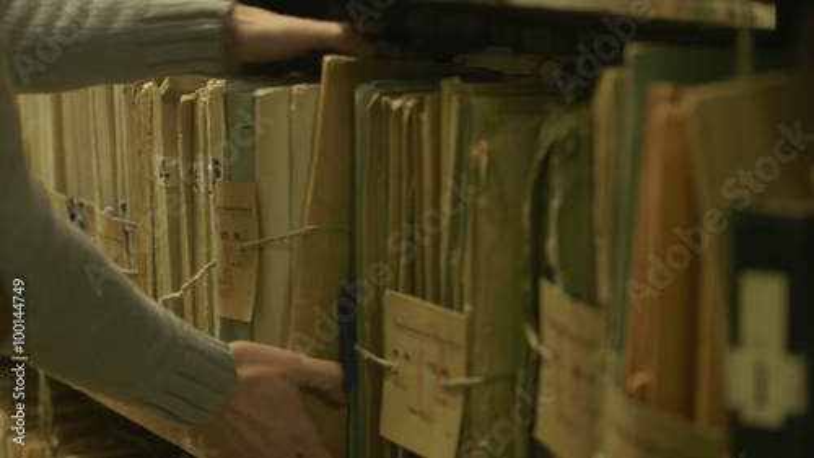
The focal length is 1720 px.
1. For my depth test, please say which of the surface at 723,351 and the surface at 471,365 is the farther object. Return JSON.
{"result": "surface at 471,365"}
2. Who's farther from the camera here, the surface at 127,173 or the white label tag at 422,375? Return JSON.
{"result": "surface at 127,173"}
3. What is the direct line distance between the surface at 471,365 and the white label tag at 422,375, in meters? Return JSON.
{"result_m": 0.06}
4. Find the distance between the surface at 355,167 and the camera. I need it in meters. Return JSON.
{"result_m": 1.44}
